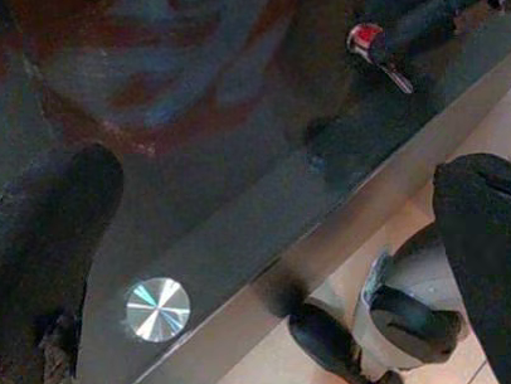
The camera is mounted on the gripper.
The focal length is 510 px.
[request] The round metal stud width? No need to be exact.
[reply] The real width of the round metal stud is roughly 1 inch.
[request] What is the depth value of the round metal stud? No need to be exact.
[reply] As far as I can tell, the round metal stud is 9 inches from the camera.
